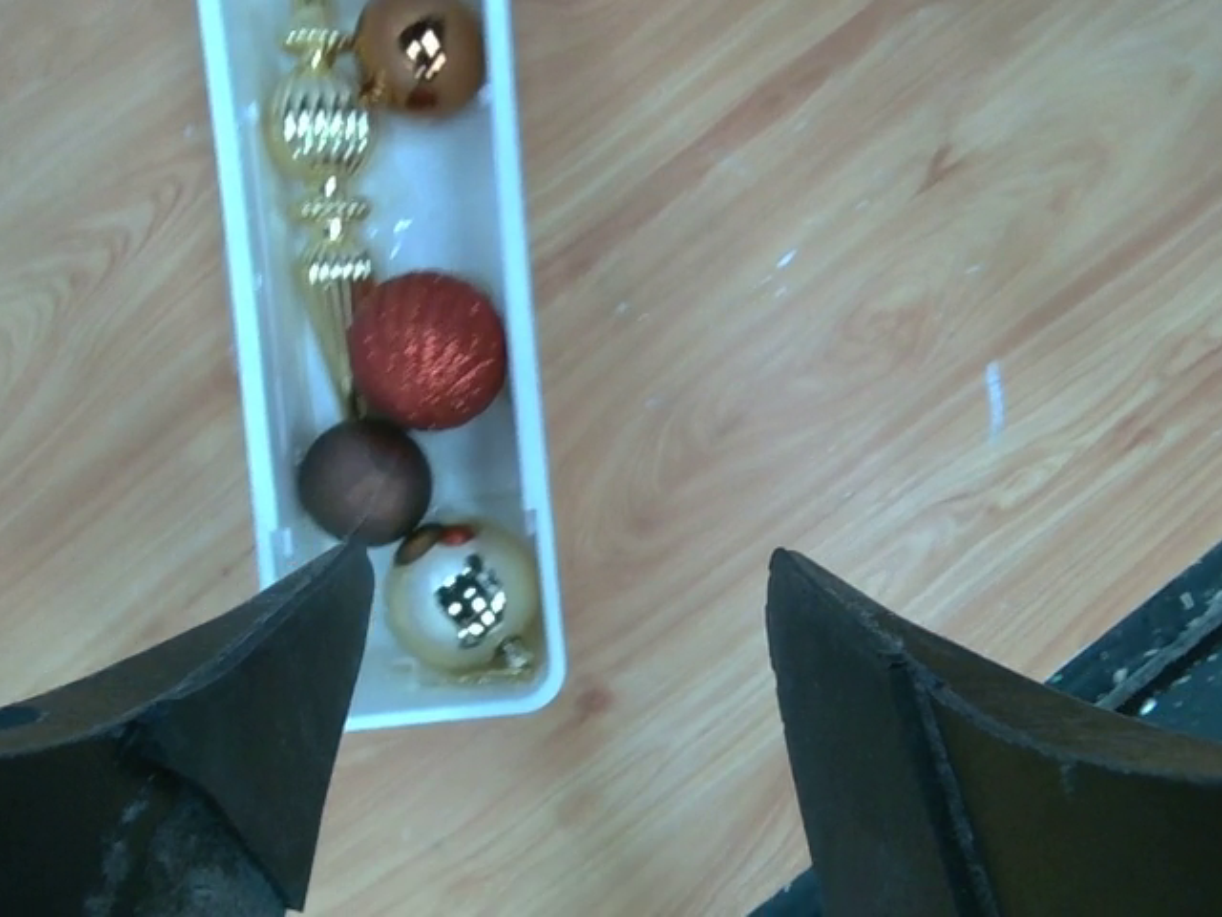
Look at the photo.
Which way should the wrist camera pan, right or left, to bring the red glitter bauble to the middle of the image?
Left
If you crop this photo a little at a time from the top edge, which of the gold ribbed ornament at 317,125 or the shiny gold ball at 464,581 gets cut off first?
The gold ribbed ornament
